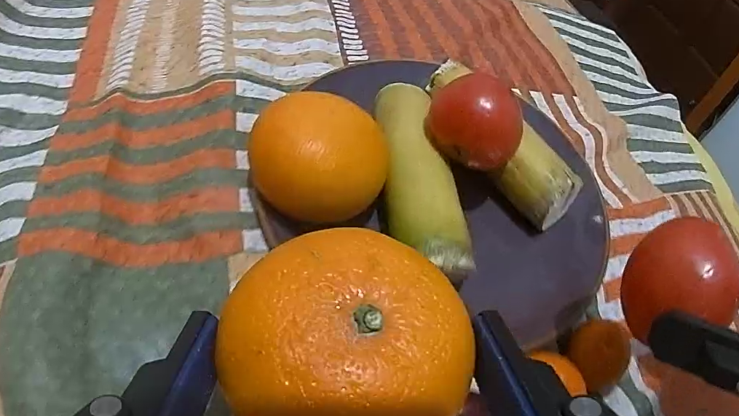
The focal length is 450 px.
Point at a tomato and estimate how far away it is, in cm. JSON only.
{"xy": [474, 115], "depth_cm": 19.5}
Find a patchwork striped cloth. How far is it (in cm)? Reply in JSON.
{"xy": [28, 201], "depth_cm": 18.6}
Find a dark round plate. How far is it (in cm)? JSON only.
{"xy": [542, 280], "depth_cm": 21.1}
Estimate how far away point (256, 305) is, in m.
0.10
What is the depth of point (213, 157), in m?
0.22
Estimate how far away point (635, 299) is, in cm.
12.7
